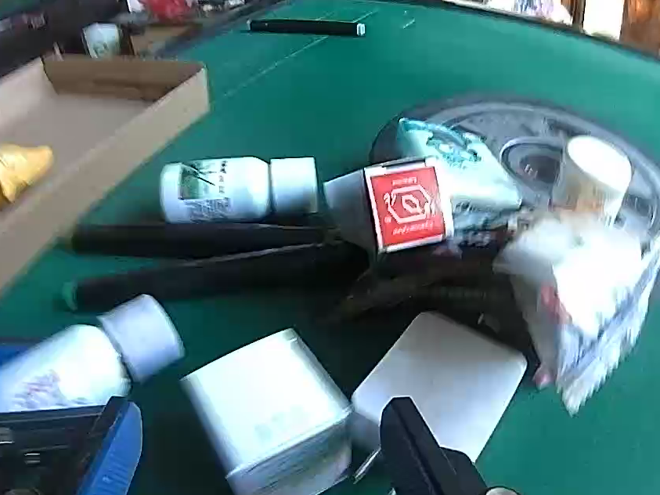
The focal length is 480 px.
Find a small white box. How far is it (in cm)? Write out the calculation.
Location: (270, 426)
Opposite edges: (215, 454), (341, 391)
Size in pixels = sqrt((341 - 215)**2 + (454 - 391)**2) = 141 px
Physical size ~ 3.6 cm
Depth = focal length * physical size / size in pixels = 480 * 3.6 / 141 = 12.3 cm
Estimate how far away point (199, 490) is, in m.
0.152
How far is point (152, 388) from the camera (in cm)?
18.6
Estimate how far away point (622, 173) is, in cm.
15.9
